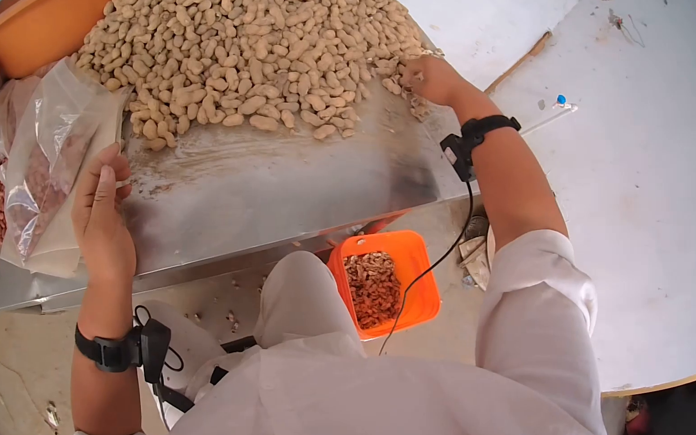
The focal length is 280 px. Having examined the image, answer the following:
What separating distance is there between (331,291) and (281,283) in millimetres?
104

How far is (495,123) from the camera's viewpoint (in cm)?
28.9

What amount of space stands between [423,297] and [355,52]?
77.1 cm

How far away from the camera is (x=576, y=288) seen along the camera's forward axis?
0.531ft

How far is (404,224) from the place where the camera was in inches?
59.64

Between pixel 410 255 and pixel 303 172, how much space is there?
2.180 feet

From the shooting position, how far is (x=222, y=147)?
0.299 metres

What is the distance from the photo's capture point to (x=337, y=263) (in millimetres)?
787

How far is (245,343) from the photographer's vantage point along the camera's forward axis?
0.513 meters

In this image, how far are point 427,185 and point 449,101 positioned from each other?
0.452ft

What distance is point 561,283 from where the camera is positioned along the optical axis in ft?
0.555

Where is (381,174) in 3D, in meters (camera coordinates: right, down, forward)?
(0.045, -0.059, 0.373)

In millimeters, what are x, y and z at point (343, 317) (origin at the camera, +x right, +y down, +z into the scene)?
(-10, 204, 536)

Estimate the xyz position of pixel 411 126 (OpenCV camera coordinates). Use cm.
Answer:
(10.1, -14.6, 41.5)

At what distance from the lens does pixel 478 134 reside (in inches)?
11.79

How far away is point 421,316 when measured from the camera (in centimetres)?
88.0

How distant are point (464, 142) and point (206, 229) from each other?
0.322m
